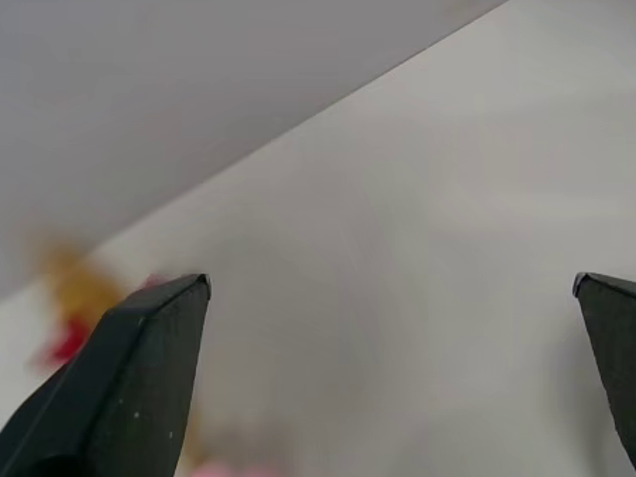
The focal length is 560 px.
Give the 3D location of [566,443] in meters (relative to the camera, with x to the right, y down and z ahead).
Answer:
(0.097, 0.080, 0.210)

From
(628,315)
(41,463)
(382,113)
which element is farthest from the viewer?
(382,113)

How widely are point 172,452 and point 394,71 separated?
0.257 meters

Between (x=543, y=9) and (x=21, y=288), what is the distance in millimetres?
310

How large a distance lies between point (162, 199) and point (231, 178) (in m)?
0.036

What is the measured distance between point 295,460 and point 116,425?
0.561 ft

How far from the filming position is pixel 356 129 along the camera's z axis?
286 millimetres

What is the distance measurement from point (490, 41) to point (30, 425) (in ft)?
0.989

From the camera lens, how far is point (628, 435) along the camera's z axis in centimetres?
8.3

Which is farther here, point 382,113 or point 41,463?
point 382,113

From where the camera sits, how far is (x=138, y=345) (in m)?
0.071

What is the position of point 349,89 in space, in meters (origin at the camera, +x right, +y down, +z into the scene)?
(0.017, -0.079, 0.297)

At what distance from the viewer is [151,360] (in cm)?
7.4

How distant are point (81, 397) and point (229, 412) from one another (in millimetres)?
176

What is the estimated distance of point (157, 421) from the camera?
7.5 cm

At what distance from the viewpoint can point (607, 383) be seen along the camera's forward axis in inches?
3.55

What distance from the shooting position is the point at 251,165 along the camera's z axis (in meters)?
0.282

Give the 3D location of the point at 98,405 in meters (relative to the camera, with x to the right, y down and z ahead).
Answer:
(-0.025, 0.019, 0.063)

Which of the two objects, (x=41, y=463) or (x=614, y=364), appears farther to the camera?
(x=614, y=364)

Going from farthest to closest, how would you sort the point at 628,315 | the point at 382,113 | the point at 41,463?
the point at 382,113
the point at 628,315
the point at 41,463

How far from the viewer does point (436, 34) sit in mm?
307

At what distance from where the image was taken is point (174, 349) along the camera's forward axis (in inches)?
3.28
